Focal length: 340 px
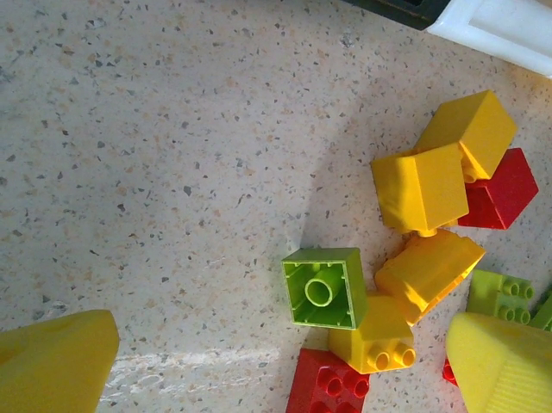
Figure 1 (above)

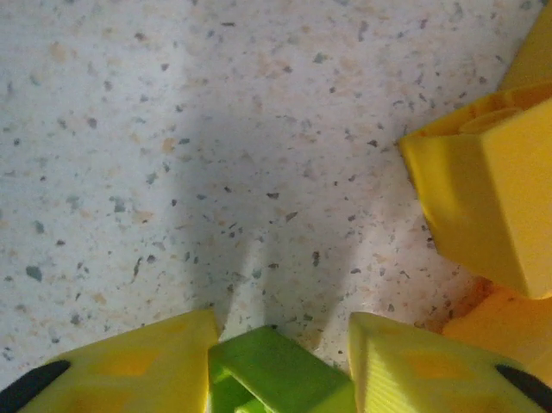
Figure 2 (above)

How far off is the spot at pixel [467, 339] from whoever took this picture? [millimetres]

90 millimeters.

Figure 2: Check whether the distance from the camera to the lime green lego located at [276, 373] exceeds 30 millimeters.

Yes.

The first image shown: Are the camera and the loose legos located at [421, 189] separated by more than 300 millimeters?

No.

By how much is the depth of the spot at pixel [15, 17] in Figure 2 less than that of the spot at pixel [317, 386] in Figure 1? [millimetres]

82 millimeters.

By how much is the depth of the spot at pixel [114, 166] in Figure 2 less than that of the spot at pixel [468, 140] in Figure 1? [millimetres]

91 millimeters.

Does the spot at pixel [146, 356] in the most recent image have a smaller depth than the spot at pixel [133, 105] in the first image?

Yes.

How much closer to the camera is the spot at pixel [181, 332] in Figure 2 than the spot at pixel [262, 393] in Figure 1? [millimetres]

89 millimeters.

